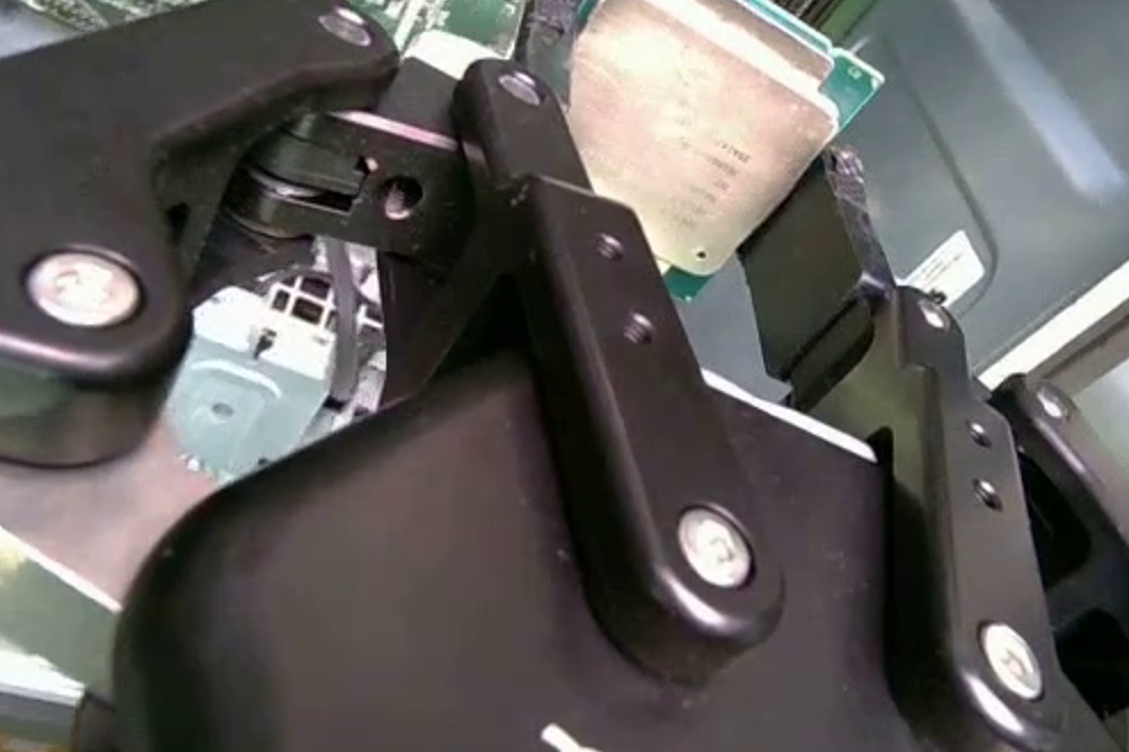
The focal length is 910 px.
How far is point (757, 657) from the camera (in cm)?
7.1
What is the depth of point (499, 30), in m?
0.278
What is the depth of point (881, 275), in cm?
13.4
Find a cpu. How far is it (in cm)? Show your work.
Position in the image: (727, 104)
Edge pixels: (577, 44), (786, 190)
Apparent size = √((786 - 577)² + (190 - 44)²) = 255 px
Real size ≈ 4.3 cm
Depth = focal length · real size / apparent size = 910 · 4.3 / 255 = 15.3 cm
